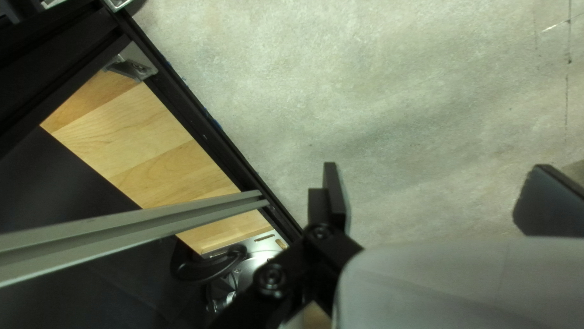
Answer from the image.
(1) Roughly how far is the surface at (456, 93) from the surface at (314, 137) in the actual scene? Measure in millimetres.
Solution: Around 137 mm.
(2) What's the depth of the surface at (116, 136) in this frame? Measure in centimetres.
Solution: The surface at (116, 136) sits about 33.0 cm away.
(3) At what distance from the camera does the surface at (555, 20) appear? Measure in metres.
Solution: About 0.259 m.
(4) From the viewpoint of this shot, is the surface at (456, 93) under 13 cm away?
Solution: no
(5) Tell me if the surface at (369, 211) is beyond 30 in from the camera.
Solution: no
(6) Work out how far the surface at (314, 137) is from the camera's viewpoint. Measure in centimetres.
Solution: I'd say 33.2 cm.
